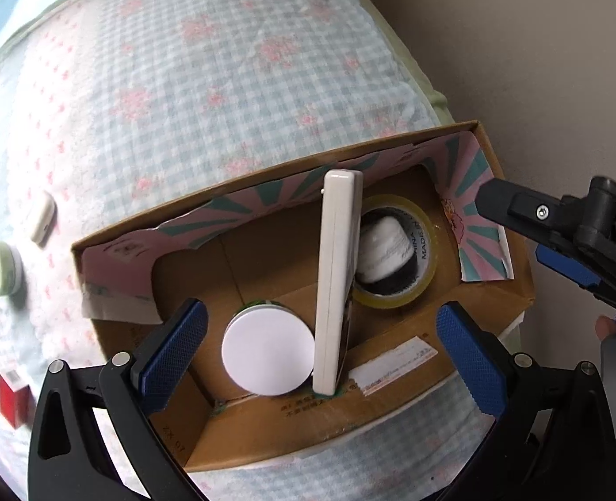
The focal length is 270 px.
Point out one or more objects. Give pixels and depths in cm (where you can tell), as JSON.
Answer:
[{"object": "red box", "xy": [14, 398]}, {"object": "yellow tape roll", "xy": [421, 281], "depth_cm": 22.0}, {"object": "open cardboard box", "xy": [516, 285], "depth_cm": 19.0}, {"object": "blue checked bedspread", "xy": [191, 86], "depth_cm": 23.0}, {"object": "white-lidded jar", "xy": [268, 354], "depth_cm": 18.5}, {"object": "green-lidded jar", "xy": [1, 270]}]

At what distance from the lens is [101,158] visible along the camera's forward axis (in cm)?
21.3

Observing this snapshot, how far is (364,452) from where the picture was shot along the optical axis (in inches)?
9.55

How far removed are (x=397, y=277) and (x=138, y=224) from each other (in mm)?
193

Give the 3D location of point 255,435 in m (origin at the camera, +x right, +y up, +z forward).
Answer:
(-0.040, -0.137, 0.164)

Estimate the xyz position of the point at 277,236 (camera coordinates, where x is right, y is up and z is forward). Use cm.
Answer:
(-2.8, 1.3, 24.1)

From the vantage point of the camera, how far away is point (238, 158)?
0.783 ft

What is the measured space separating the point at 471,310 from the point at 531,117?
342mm

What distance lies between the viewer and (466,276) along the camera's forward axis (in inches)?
9.68

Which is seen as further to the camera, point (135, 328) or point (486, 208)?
point (135, 328)

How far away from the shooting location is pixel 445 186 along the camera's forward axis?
24.2cm

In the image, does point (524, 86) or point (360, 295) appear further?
point (524, 86)

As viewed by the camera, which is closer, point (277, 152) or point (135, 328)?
point (135, 328)

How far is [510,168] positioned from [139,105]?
1.857 feet

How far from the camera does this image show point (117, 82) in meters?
0.21

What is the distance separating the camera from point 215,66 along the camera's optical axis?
0.770 feet

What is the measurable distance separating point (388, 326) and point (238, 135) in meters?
0.24

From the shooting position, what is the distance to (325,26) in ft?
0.85
